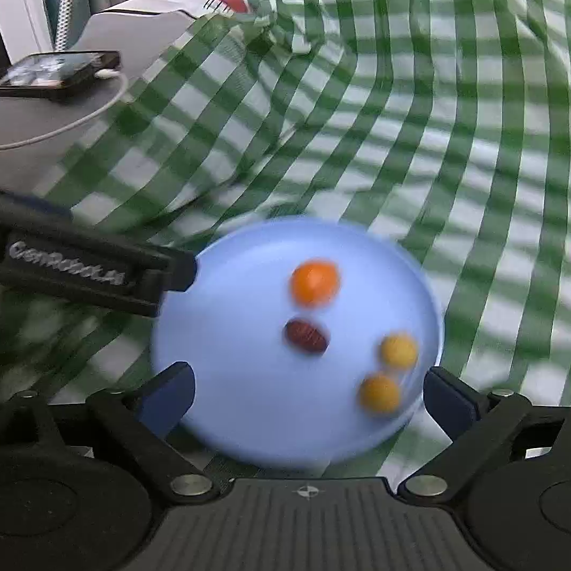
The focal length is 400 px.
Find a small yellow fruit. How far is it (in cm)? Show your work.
Pixel: (380, 393)
Edges: (358, 393), (400, 393)
Span in pixels = 400 − 358 = 42 px
True span ≈ 2.6 cm
Depth = focal length × true span ÷ span in pixels = 400 × 2.6 ÷ 42 = 24.8 cm
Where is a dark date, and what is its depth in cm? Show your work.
Pixel: (299, 333)
Edges: (285, 326), (327, 347)
Span in pixels = √((327 − 285)² + (347 − 326)²) = 47 px
True span ≈ 3.1 cm
Depth = focal length × true span ÷ span in pixels = 400 × 3.1 ÷ 47 = 26.4 cm
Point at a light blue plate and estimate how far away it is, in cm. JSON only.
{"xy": [275, 406], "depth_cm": 24.8}
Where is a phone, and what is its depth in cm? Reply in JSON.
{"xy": [47, 75], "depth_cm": 27.2}
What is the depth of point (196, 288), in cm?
29.8
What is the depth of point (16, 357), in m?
0.227
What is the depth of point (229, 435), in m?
0.228
